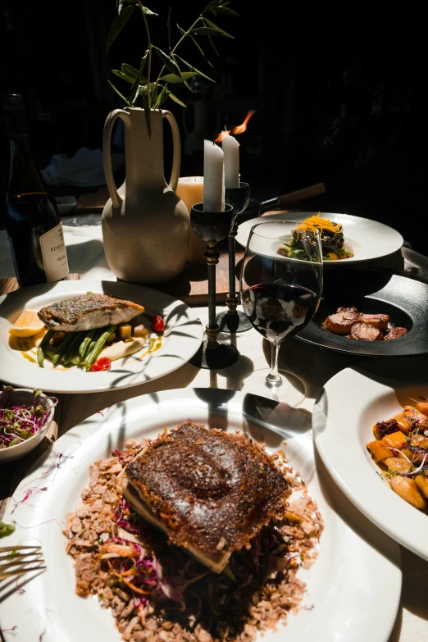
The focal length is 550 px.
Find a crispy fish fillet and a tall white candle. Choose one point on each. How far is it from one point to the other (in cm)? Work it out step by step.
Crispy fish fillet: at (206, 490), depth ≈ 45.7 cm
Tall white candle: at (213, 177), depth ≈ 61.0 cm
Difference across the image ≈ 29.9 cm
Depth difference = 61.0 - 45.7 = 15.3 cm
Total distance = √(difference across the image² + depth difference²) = √(29.9² + 15.3²) = 33.6 cm
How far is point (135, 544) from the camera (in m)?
0.46
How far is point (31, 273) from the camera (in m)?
0.85
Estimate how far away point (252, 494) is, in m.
0.46
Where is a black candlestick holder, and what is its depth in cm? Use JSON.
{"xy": [211, 257], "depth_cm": 65.9}
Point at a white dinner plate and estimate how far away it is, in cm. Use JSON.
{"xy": [354, 234], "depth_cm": 102.5}
